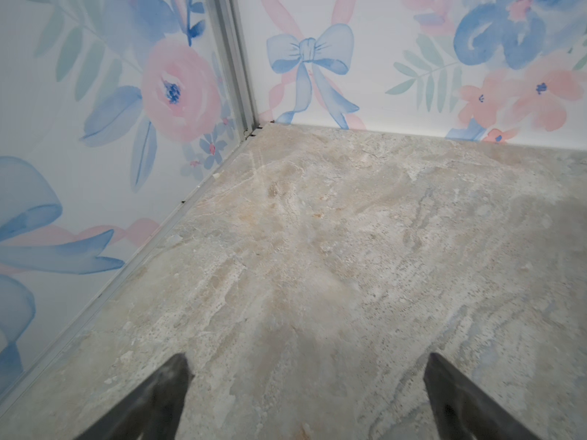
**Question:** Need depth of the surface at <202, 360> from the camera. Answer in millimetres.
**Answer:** around 180 millimetres

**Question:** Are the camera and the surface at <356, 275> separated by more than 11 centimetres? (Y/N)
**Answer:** Y

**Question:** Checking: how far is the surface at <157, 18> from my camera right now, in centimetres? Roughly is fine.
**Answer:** around 31 centimetres

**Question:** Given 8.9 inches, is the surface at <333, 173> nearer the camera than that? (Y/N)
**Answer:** N

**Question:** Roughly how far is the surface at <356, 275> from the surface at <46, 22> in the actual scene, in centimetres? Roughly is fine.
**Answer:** around 32 centimetres

